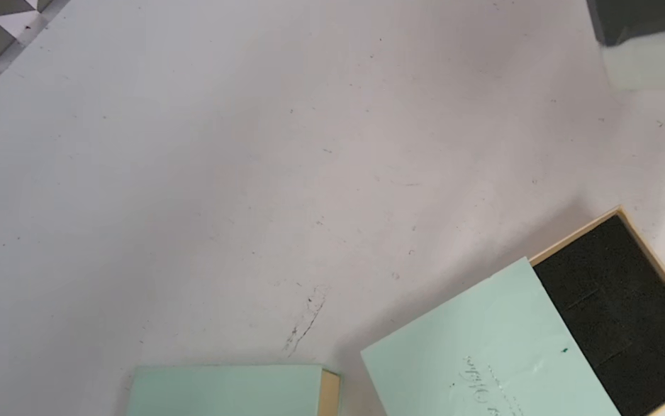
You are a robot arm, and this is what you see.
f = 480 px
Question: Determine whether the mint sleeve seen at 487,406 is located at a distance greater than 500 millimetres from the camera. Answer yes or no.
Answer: No.

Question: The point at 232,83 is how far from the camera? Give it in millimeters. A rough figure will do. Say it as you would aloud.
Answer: Three hundred forty-eight millimetres.

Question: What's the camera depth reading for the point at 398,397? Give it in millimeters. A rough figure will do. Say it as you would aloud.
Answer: Two hundred eleven millimetres.

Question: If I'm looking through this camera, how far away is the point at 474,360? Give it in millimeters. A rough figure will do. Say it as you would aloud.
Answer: Two hundred seven millimetres.

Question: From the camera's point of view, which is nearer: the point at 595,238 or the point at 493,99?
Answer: The point at 595,238.

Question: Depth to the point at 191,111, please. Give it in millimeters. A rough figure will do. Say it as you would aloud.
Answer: Three hundred forty-seven millimetres.

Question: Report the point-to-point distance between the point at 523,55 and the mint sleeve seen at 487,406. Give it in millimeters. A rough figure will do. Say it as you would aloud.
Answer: Two hundred nine millimetres.

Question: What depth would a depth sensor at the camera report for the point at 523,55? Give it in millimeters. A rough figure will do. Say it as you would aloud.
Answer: Two hundred ninety-five millimetres.

